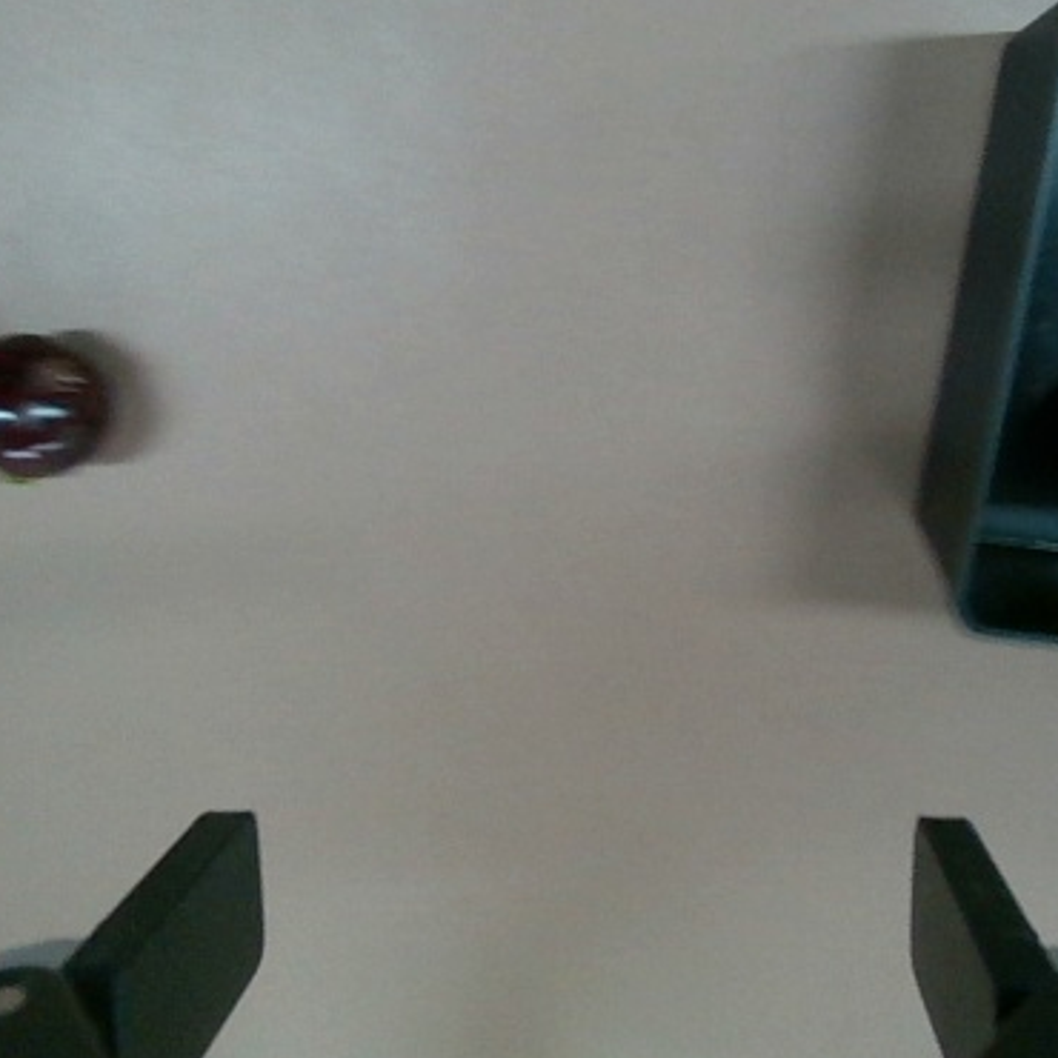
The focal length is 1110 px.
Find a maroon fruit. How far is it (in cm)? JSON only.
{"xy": [32, 404], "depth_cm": 44.2}
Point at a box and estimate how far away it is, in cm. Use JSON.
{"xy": [990, 330], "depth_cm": 41.6}
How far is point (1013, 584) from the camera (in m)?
0.483
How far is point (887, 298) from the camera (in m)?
0.488
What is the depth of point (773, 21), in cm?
45.9
